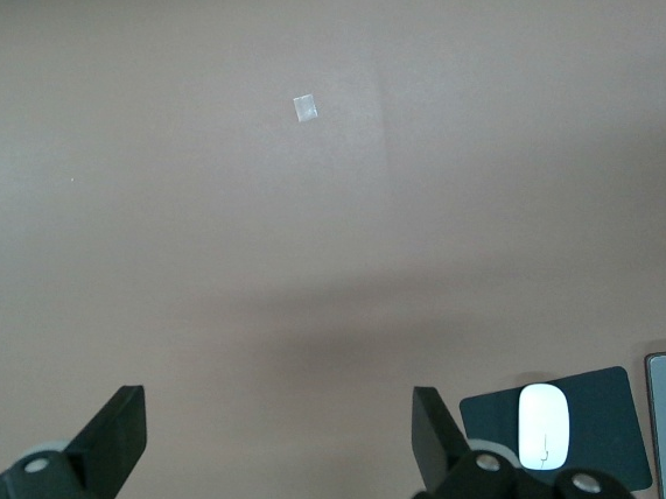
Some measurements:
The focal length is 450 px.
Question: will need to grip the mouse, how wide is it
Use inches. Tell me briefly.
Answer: Best guess: 2.2 in.

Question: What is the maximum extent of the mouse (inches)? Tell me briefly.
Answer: Looks like 4.1 in.

